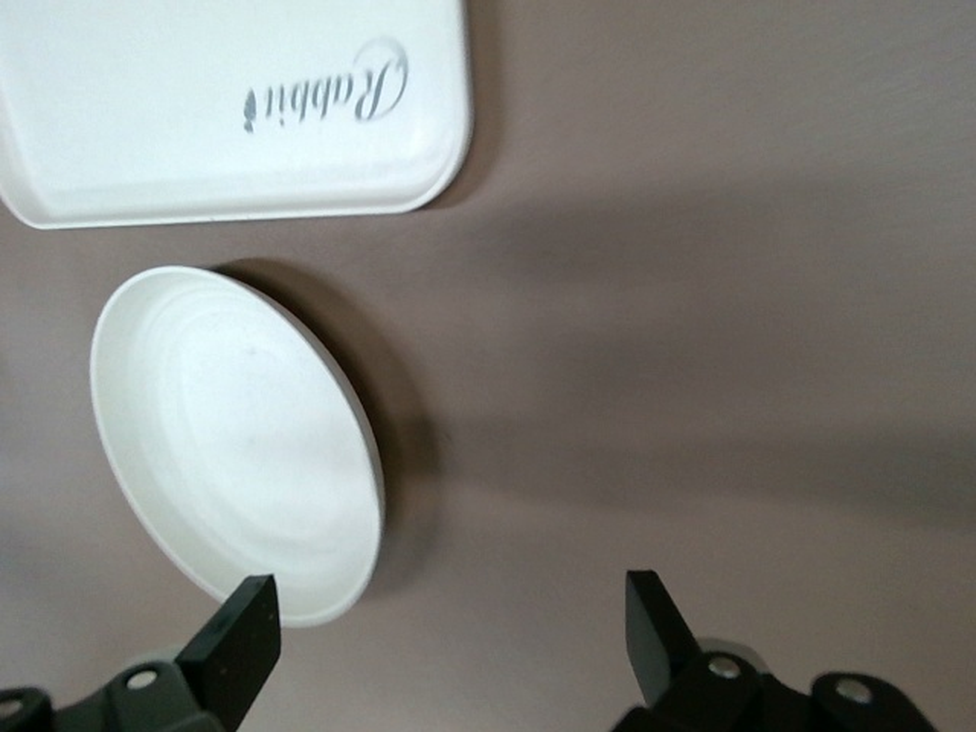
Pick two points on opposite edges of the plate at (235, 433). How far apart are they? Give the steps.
Real size ≈ 20.5 cm
Opposite edges: (135, 276), (344, 611)
Size in the image = √((344 − 135)² + (611 − 276)²) = 395 px
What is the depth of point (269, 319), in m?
0.294
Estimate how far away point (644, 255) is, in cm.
21.0
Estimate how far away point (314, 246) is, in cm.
27.4
